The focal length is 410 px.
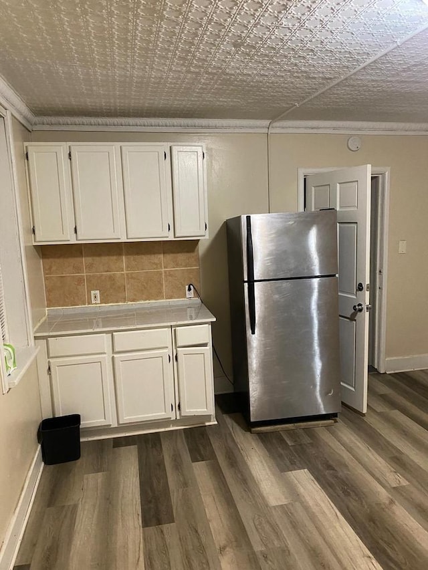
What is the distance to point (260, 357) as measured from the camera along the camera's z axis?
9.89 ft

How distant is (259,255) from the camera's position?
115 inches

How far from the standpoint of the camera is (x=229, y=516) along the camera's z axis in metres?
2.19

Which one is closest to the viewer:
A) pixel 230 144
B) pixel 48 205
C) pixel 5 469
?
pixel 5 469

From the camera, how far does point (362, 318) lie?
10.3 feet

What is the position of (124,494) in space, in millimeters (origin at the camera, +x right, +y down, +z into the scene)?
(-519, 1220, 2404)

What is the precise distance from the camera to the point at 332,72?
8.03 ft

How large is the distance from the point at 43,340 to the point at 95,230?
871 mm

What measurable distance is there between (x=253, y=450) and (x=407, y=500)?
98 cm

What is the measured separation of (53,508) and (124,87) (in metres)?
2.50

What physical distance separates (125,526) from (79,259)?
199 cm

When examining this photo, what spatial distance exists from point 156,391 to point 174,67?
212 centimetres

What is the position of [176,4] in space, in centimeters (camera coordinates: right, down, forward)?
(-15, -110, 162)

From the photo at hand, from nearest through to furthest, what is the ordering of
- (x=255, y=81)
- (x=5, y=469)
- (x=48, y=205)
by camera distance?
(x=5, y=469) < (x=255, y=81) < (x=48, y=205)

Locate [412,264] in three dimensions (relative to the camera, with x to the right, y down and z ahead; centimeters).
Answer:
(193, -20, 404)

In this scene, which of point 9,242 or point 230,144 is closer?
point 9,242

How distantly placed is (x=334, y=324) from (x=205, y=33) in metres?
2.11

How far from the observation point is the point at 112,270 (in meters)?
3.42

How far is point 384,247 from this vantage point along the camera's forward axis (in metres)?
3.93

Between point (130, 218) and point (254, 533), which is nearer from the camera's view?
point (254, 533)

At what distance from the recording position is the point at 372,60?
7.40 ft

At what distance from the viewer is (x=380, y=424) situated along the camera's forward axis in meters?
3.11

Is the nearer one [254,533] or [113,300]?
[254,533]
